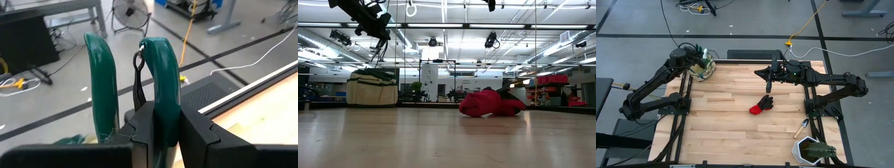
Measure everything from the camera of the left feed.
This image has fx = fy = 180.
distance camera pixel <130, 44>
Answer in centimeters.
247.1
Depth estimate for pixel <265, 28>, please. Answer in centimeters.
278.2
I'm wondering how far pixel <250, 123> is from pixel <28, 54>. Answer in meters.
2.209
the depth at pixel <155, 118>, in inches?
3.5
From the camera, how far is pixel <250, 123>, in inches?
17.6
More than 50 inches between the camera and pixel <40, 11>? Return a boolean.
True
